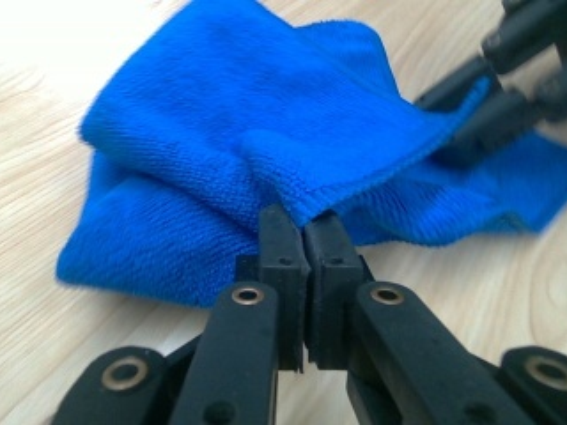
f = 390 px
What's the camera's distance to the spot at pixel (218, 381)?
52 mm.
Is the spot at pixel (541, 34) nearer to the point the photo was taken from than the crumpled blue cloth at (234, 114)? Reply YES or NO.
NO.
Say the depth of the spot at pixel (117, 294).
141 mm.
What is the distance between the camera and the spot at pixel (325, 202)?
99 mm.
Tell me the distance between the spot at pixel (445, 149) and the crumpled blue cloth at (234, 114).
93 mm.
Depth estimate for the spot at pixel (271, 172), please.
107 mm.
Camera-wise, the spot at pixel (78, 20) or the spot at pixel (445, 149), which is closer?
The spot at pixel (445, 149).
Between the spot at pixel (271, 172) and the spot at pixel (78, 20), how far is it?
222 mm.
